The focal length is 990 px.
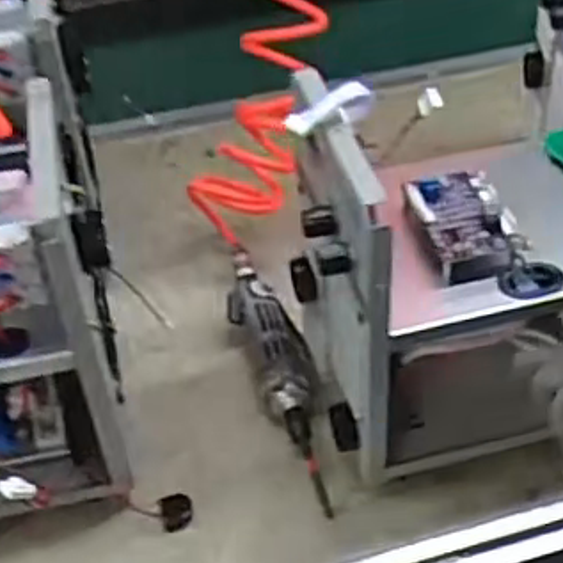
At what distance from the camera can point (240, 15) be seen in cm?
121.6

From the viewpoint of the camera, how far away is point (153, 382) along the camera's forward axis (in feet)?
3.033

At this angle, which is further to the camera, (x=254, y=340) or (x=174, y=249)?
(x=174, y=249)

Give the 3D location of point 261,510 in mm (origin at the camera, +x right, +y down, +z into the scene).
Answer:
(-15, 180, 767)

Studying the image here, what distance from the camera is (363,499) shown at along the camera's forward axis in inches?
29.73

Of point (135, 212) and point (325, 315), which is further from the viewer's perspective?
point (135, 212)

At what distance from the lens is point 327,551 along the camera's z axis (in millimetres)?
731

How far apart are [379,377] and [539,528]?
0.177 meters

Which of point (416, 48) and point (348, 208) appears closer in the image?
point (348, 208)

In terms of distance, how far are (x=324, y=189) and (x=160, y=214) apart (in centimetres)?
43.0

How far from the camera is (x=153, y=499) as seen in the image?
0.771m

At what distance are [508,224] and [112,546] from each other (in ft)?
1.237

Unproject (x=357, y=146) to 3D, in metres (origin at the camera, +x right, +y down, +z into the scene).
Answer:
(0.050, -0.087, 0.647)

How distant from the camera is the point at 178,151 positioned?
1186 mm

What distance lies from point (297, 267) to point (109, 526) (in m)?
0.250

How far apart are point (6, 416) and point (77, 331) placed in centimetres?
11.2

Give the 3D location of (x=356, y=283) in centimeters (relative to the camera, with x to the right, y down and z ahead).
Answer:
(4.9, 0.2, 65.3)

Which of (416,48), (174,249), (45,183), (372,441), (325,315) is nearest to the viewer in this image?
(45,183)

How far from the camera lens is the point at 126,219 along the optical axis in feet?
3.434

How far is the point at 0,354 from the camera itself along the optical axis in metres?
0.665

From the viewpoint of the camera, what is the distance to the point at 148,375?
924mm

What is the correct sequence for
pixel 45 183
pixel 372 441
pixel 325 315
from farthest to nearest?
pixel 325 315 > pixel 372 441 > pixel 45 183

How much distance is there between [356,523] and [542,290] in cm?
22.7
